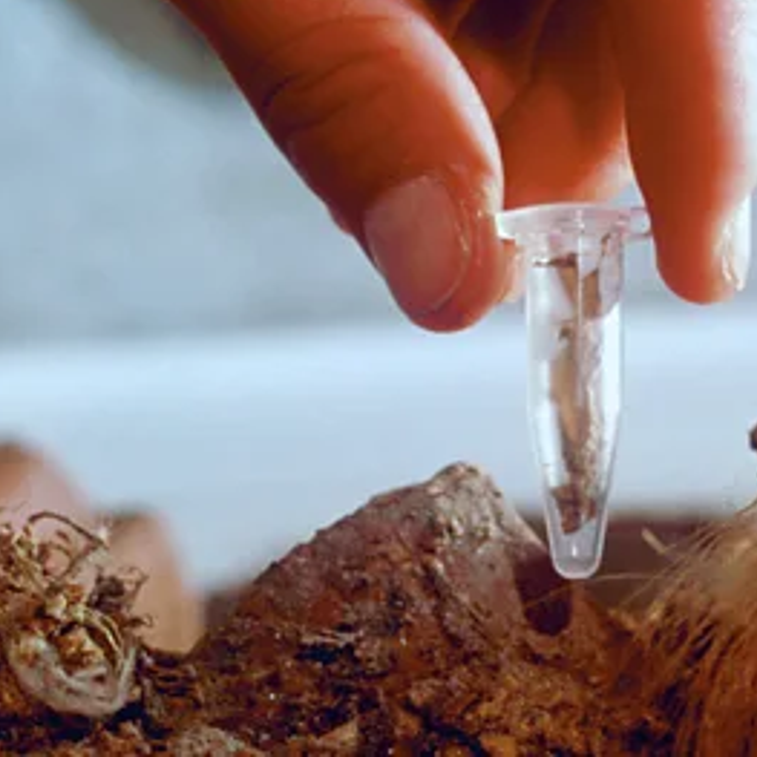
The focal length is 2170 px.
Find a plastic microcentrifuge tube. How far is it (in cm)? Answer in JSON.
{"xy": [574, 364], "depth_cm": 22.8}
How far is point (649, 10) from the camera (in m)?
0.262
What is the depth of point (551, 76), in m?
0.319
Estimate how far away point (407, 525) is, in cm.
22.6
